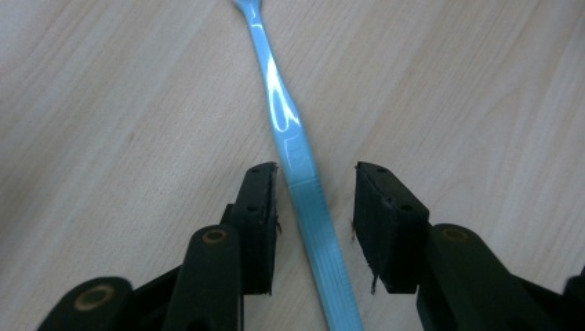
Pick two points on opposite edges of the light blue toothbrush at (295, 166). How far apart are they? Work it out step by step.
Real span ≈ 1.1 cm
Endpoints: (285, 169), (313, 161)
Span in the image = √((313 − 285)² + (169 − 161)²) = 29 px
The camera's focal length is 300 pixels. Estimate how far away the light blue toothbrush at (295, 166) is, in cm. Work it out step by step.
Depth = focal length × real span ÷ span in the image = 300 × 1.1 ÷ 29 = 11.4 cm
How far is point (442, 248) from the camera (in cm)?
6.4
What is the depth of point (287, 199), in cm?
12.3
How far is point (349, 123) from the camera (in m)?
0.127
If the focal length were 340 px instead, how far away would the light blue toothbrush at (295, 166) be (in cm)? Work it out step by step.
Depth = focal length × real span ÷ span in the image = 340 × 1.1 ÷ 29 = 12.9 cm
